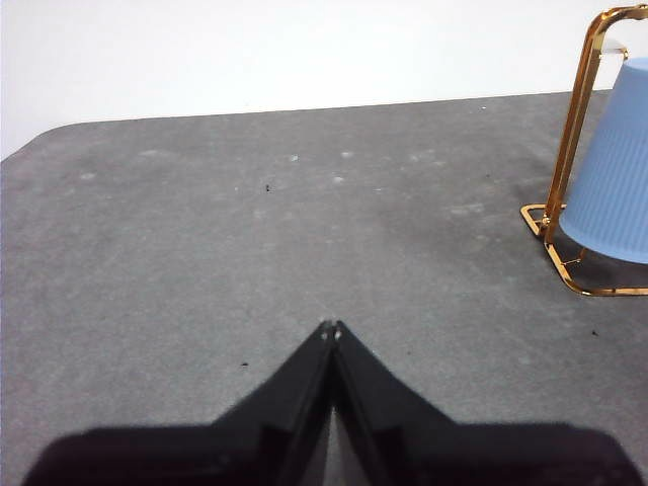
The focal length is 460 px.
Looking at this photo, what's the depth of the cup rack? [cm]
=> 32.8 centimeters
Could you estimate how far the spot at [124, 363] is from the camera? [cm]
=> 29.2 centimeters
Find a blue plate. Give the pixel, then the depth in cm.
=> I can't see the blue plate here.
